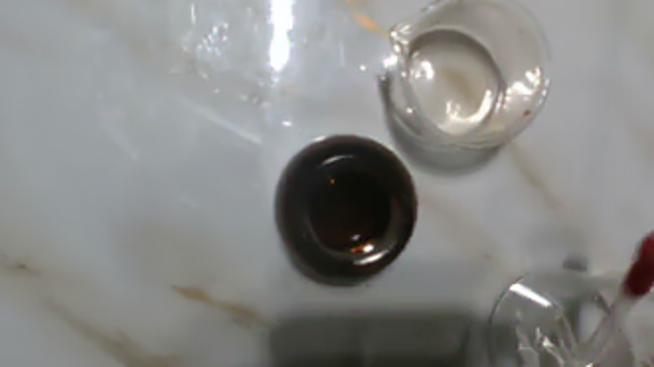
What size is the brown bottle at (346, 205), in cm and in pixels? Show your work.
True size ≈ 5.4 cm
Edges: (346, 137), (346, 283)
Size in the image = 283 - 137 = 146 px
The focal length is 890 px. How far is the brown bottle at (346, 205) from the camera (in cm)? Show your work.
Distance = focal length × true size / size in the image = 890 × 5.4 / 146 = 32.9 cm
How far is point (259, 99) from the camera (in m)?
0.398
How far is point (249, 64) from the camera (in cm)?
39.5
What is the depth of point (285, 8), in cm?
39.4
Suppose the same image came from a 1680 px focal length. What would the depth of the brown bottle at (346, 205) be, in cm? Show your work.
Distance = focal length × true size / size in the image = 1680 × 5.4 / 146 = 62.1 cm
